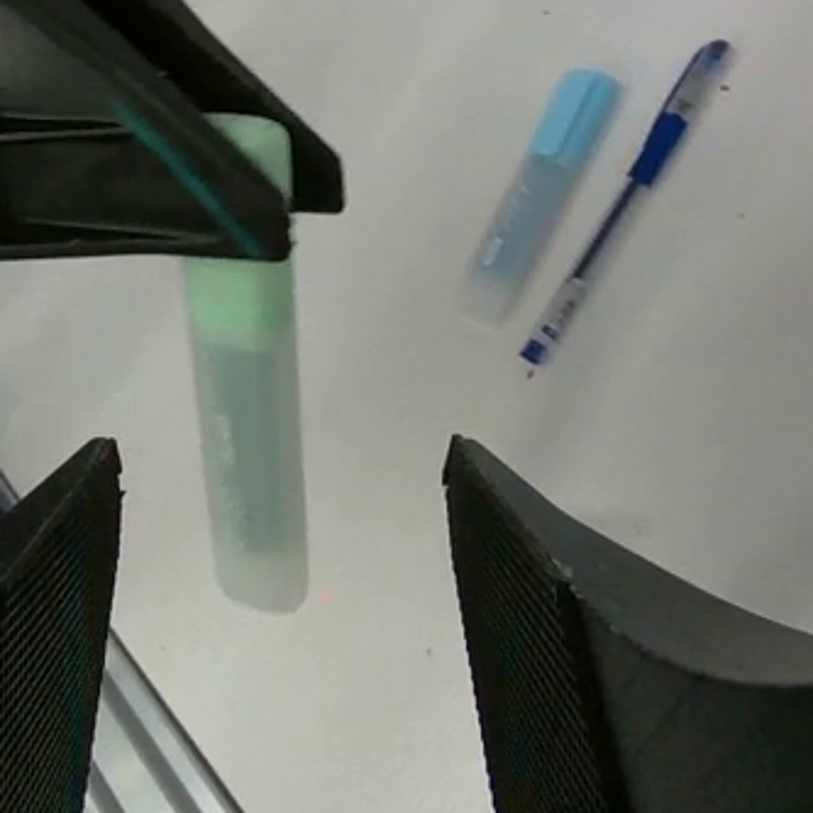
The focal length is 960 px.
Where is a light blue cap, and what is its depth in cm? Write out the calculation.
Location: (579, 108)
Edges: (555, 159), (596, 71)
Size in pixels = sqrt((596 - 555)^2 + (159 - 71)^2) = 97 px
Physical size ≈ 4.2 cm
Distance = focal length * physical size / size in pixels = 960 * 4.2 / 97 = 41.6 cm
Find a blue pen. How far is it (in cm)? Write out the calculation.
Location: (704, 69)
Edges: (526, 363), (722, 39)
Size in pixels = sqrt((722 - 526)^2 + (363 - 39)^2) = 379 px
Physical size ≈ 15.2 cm
Distance = focal length * physical size / size in pixels = 960 * 15.2 / 379 = 38.5 cm
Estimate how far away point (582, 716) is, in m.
0.082
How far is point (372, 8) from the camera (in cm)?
52.1
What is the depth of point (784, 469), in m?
0.307
